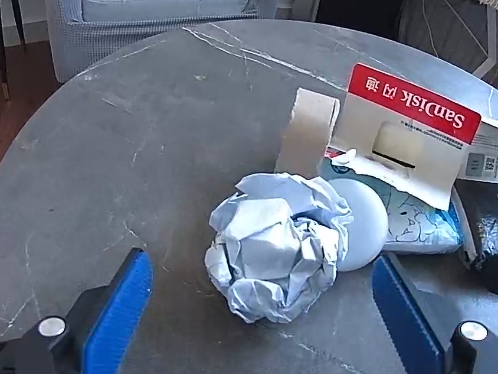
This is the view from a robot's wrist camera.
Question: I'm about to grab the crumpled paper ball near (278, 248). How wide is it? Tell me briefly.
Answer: Looks like 4.2 centimeters.

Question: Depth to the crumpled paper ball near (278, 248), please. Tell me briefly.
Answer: That's 10.9 centimeters.

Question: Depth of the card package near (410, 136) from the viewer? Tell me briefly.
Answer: Close to 18.4 centimeters.

